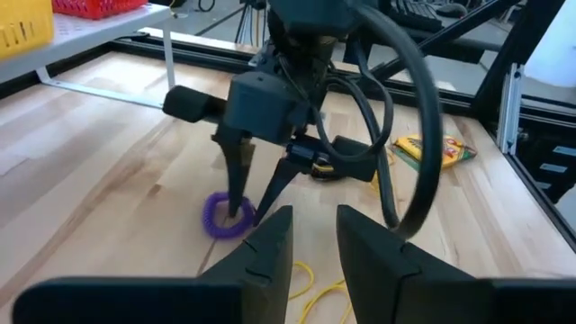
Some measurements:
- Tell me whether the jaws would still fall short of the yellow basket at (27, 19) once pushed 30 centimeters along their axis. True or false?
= false
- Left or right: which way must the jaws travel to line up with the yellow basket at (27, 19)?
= left
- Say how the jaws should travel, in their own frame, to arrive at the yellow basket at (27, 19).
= 19.2 centimeters left; 8.2 centimeters up; 12.4 centimeters forward
